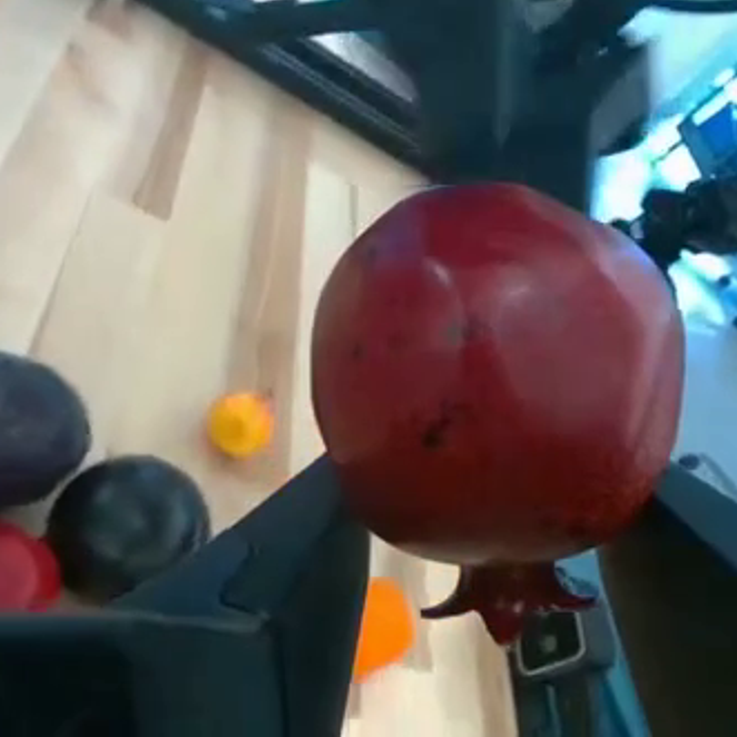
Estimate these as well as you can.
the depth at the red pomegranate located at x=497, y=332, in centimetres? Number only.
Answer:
7.3
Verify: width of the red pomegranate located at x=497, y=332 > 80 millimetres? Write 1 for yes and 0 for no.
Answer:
0
